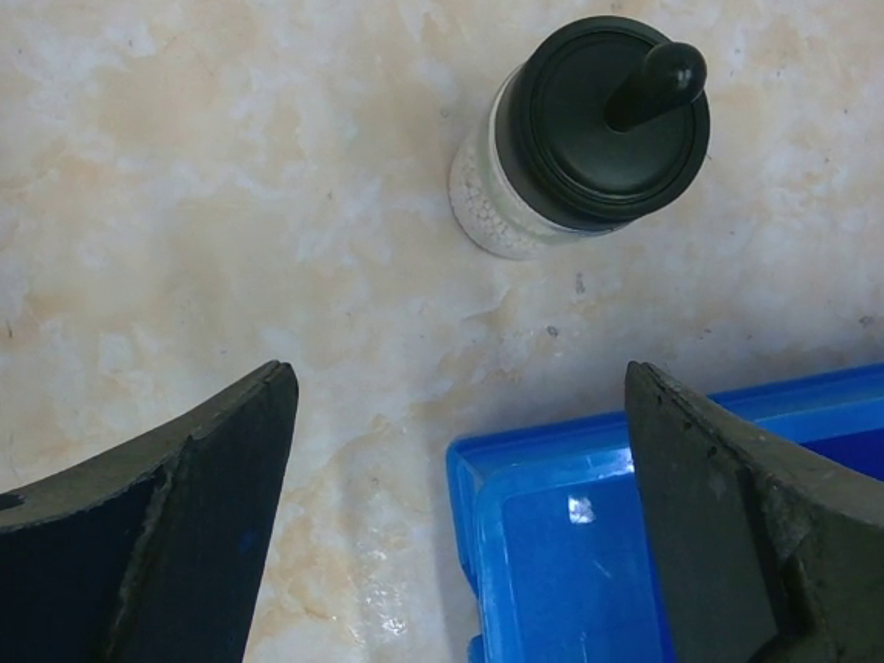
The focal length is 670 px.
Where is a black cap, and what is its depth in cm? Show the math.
Pixel: (598, 165)
Edge pixels: (602, 17), (602, 230)
Span in the image = 230 − 17 = 213 px
Actual span ≈ 6.3 cm
Depth = focal length × actual span ÷ span in the image = 670 × 6.3 ÷ 213 = 19.8 cm
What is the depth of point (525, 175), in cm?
19.8
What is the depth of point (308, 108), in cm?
28.8
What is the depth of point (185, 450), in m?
0.09
